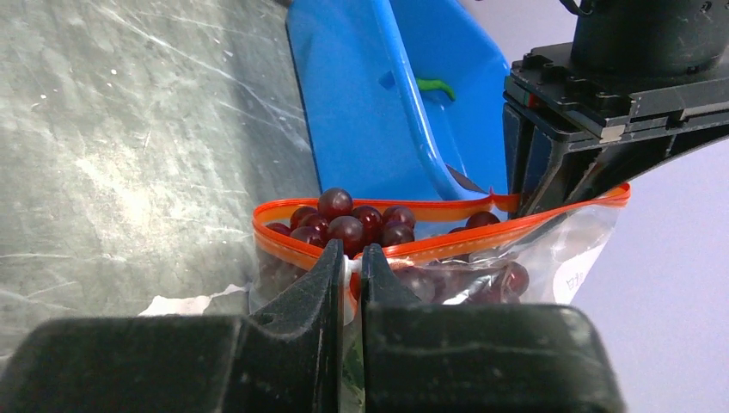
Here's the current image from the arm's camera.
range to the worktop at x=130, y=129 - 22.3 cm
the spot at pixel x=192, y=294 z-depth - 21.3 cm
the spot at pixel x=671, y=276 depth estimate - 53.9 cm
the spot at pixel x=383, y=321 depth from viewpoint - 3.5 cm
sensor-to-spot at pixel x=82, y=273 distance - 17.8 cm
